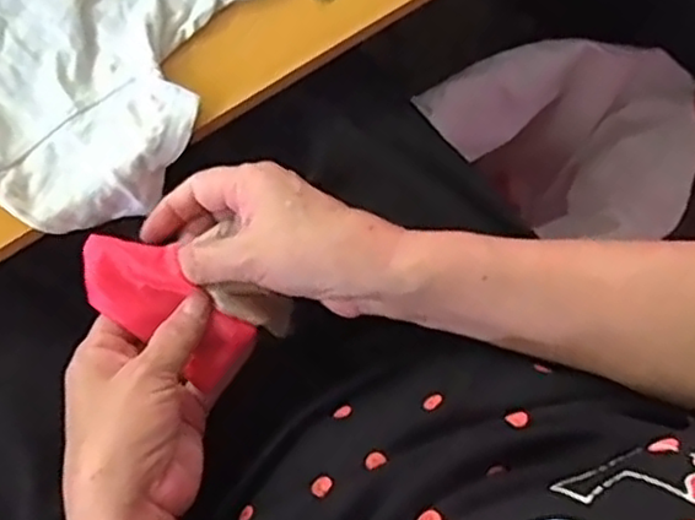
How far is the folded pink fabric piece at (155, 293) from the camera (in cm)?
40.8
